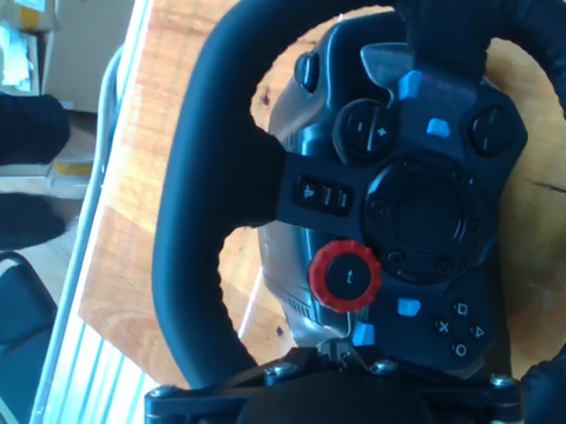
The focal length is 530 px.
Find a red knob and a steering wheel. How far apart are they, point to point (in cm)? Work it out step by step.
Red knob: pixel (346, 266), depth ≈ 25.2 cm
Steering wheel: pixel (234, 172), depth ≈ 22.3 cm
Difference across the image ≈ 6.4 cm
Depth difference = 25.2 - 22.3 = 2.9 cm
Total distance = √(difference across the image² + depth difference²) = √(6.4² + 2.9²) = 7.0 cm
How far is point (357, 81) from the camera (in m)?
0.33
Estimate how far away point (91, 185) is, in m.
0.66
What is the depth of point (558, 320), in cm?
39.9
